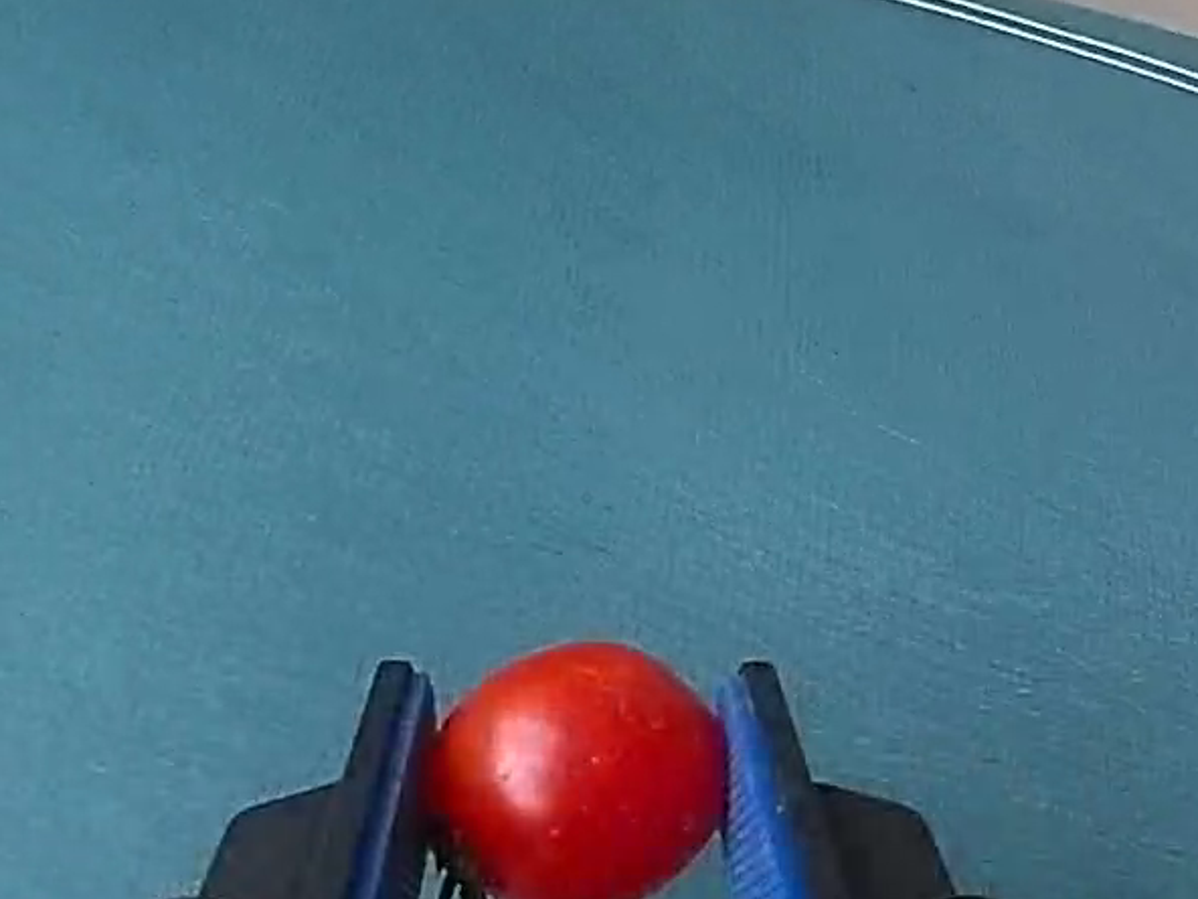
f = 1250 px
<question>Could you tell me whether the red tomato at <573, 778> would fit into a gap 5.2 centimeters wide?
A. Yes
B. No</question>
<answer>A. Yes</answer>
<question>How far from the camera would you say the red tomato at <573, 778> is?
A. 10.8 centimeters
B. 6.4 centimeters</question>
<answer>A. 10.8 centimeters</answer>
